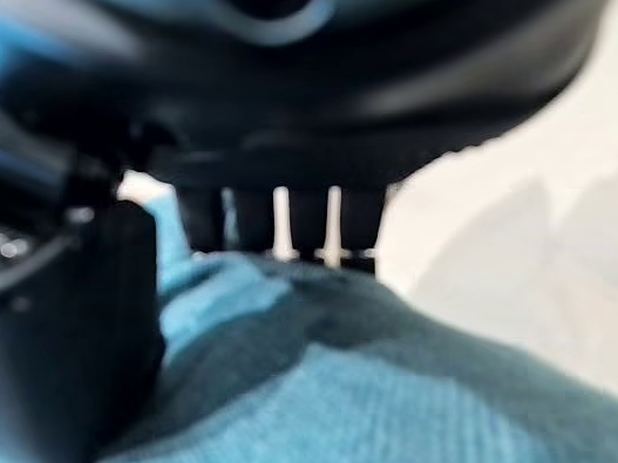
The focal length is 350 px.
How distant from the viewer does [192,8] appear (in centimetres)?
4.5

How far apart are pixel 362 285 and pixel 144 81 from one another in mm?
77

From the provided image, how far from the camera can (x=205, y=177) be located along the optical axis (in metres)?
0.078

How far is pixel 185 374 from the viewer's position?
0.080 metres

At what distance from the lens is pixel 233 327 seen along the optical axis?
8.9 centimetres

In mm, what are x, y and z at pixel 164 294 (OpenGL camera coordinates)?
(-48, -21, -115)

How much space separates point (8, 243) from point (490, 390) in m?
0.091

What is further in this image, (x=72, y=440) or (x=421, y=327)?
(x=421, y=327)

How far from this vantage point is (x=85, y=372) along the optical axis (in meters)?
0.062

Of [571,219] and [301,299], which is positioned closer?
[301,299]

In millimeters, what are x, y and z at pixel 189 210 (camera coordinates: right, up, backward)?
(-42, 7, -124)

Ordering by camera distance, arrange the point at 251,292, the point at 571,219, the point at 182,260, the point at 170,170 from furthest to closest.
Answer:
the point at 571,219, the point at 182,260, the point at 251,292, the point at 170,170

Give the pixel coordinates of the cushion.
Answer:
[373, 422]

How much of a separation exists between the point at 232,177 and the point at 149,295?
0.101 feet

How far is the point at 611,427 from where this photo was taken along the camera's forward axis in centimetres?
6.6

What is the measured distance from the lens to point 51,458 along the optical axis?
0.210 ft

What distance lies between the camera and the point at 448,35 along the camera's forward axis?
5.2cm

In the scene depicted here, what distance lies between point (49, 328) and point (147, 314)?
0.020 m
